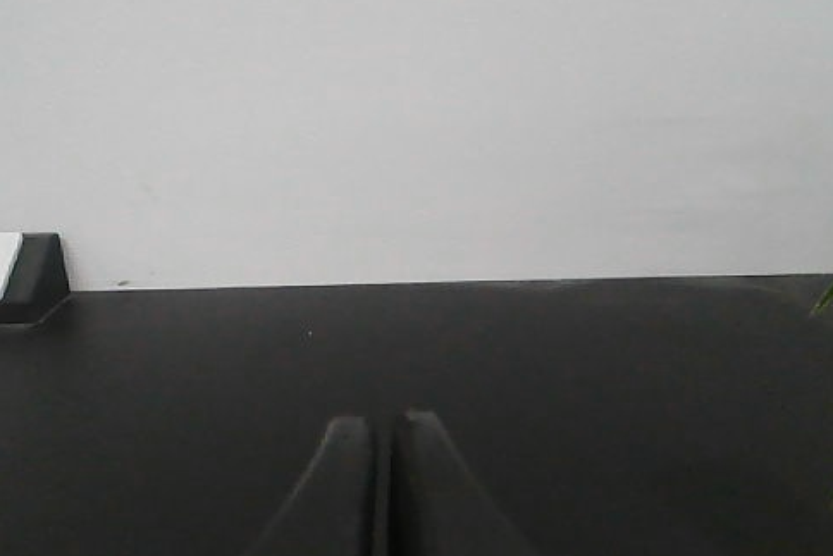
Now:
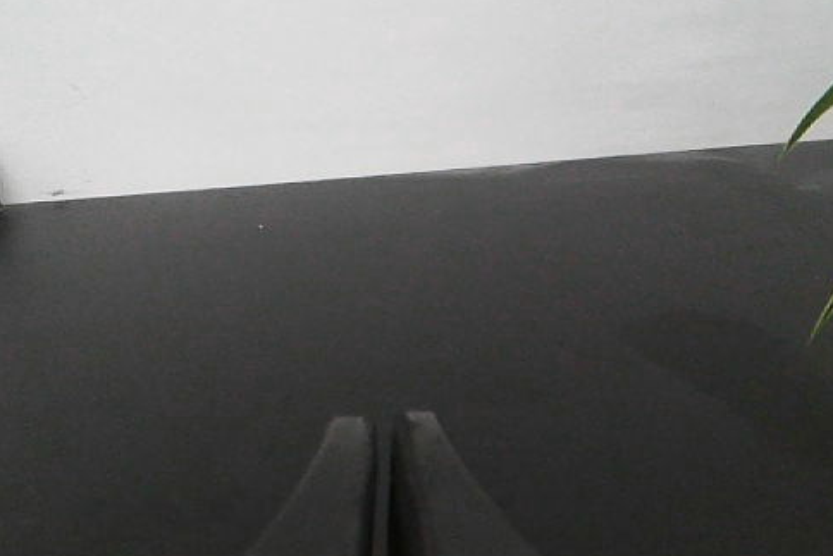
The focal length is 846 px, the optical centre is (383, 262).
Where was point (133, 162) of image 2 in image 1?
[194, 258]
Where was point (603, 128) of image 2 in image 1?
[644, 249]
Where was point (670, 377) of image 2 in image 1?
[693, 535]
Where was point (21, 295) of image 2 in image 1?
[86, 393]
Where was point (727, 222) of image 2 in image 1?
[760, 362]
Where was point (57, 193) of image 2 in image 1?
[123, 283]
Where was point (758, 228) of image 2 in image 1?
[790, 370]
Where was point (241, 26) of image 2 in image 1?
[304, 141]
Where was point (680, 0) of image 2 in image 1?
[723, 135]
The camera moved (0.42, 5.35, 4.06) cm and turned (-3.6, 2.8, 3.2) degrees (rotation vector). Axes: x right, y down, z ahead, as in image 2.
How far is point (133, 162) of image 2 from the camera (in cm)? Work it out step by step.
Match in image 1: (194, 258)
Lens distortion: small
With the camera's turn undone = (194, 258) rotated by (3.6, -2.8, -3.2) degrees = (148, 216)
Parallax in y = 216 - 162 = 54 px
Pixels from centre = 216 - 262 = -46 px
Depth = (focal length × move down - pixels from centre × move ahead) / parallax = (846 × 5.35 - (-46) × 4.06) / 54 = (4526.1 - (-186.76)) / 54 = 4712.86 / 54 = 87.3 cm
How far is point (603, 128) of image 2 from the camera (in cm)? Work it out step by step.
Match in image 1: (644, 249)
Lens distortion: small
With the camera's turn undone = (644, 249) rotated by (3.6, -2.8, -3.2) degrees = (598, 183)
Parallax in y = 183 - 128 = 55 px
Pixels from centre = 183 - 262 = -79 px
Depth = (focal length × move down - pixels from centre × move ahead) / parallax = (846 × 5.35 - (-79) × 4.06) / 55 = (4526.1 - (-320.74)) / 55 = 4846.84 / 55 = 88.1 cm
